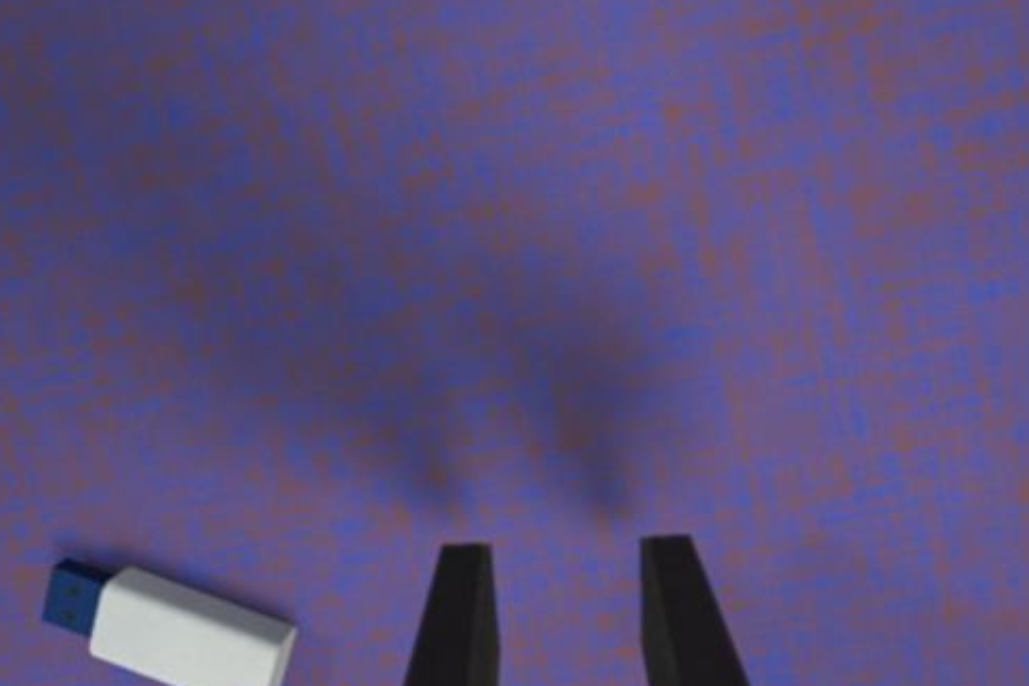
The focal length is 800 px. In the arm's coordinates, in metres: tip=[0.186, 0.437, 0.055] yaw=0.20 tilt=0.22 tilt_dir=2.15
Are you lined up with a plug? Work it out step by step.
Plug: at (173, 634)
Where the gripper would land: (576, 529)
Offset right in the image ≈ -0.076 m
Offset up in the image ≈ -0.015 m
Image right, in the arm's axes = (cos(yaw), sin(yaw)) = (cos(0.20), sin(0.20)) = (0.980, 0.199)
Image up, in the arm's axes = (-sin(yaw), cos(yaw)) = (-0.199, 0.980)
Move = offset right × image right + offset up × image up = -0.076 × (0.980, 0.199) + (-0.015) × (-0.199, 0.980) = (-0.071, -0.030) m
Goal = tip + move = (0.186, 0.437) + (-0.071, -0.030) = (0.115, 0.407) m
Distance to move = √((-0.071)² + (-0.030)²) = 0.077 m
Lined up (within 0.02 m)? 0.077 ≥ 0.02, so no
